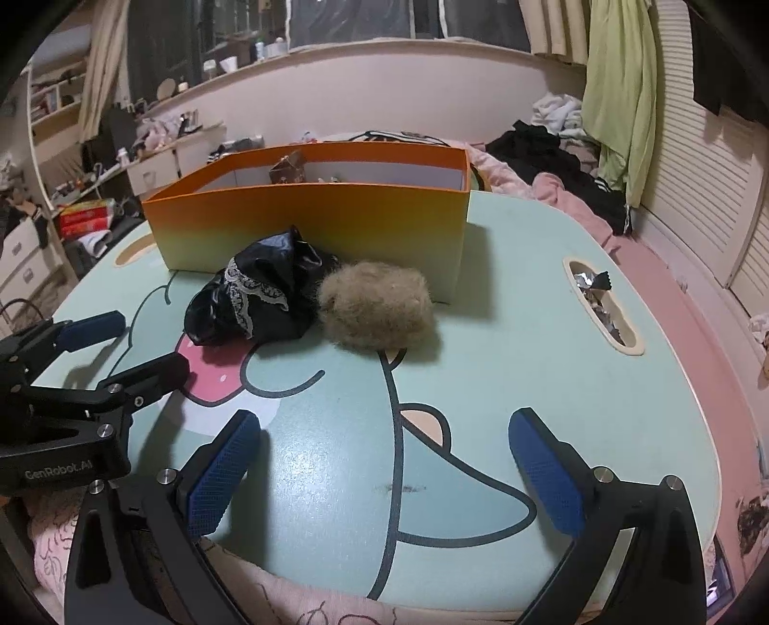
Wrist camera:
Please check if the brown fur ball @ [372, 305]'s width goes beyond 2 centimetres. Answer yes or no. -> yes
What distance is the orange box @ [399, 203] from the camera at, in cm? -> 13 centimetres
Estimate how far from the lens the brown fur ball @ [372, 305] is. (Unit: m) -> 0.13 metres
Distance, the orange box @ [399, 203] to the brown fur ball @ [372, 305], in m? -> 0.05 metres
